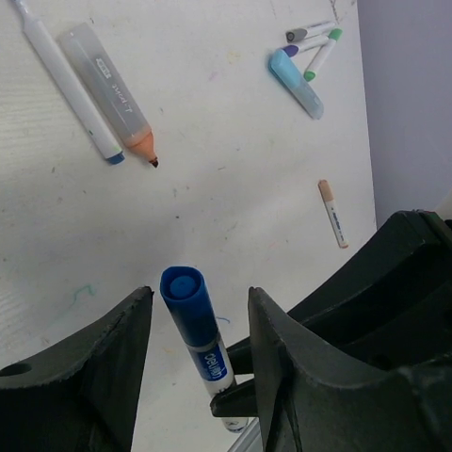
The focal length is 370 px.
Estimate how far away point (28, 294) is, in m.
0.217
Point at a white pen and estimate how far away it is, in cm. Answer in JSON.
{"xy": [323, 185], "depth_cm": 49.8}
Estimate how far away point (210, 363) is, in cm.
15.0
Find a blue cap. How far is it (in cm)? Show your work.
Position in the image: (183, 287)
Edge pixels: (171, 311), (209, 299)
Size in pixels = sqrt((209 - 171)^2 + (311 - 299)^2) = 40 px
Real size ≈ 1.4 cm
Distance = focal length * real size / size in pixels = 370 * 1.4 / 40 = 12.9 cm
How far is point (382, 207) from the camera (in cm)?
71.6
